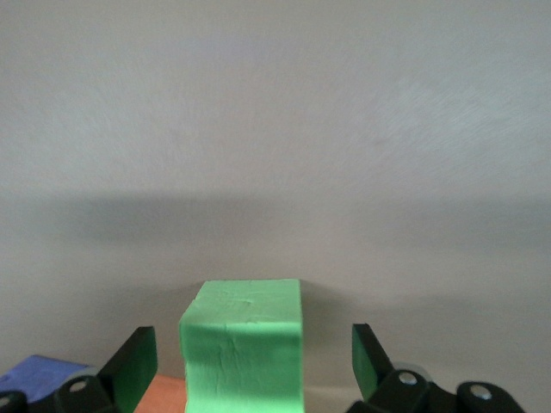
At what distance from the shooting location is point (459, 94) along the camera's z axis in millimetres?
191

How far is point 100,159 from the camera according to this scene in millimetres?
209

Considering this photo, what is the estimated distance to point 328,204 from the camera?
203 mm

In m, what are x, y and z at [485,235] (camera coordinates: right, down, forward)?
(0.126, 0.017, 0.200)

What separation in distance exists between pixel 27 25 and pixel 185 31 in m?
0.098

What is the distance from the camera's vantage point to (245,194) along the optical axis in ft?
0.675

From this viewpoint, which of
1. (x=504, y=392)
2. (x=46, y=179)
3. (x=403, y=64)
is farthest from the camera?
(x=46, y=179)

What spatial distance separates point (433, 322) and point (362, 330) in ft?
0.316

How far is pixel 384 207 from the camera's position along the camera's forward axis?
0.662 feet

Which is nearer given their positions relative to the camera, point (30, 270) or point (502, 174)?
point (502, 174)

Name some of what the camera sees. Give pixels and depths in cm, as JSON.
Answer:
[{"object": "orange block", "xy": [164, 395], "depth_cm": 20.8}, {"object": "green block", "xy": [246, 344], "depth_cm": 14.7}]

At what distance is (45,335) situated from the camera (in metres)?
0.227

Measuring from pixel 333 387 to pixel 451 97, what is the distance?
0.642 feet

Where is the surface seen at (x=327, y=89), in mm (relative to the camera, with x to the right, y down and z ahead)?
(29, -70, 195)

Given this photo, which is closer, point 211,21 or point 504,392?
point 504,392

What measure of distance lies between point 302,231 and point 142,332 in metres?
0.106

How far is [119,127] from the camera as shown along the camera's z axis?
0.205 m

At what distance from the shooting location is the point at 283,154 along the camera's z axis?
0.201m
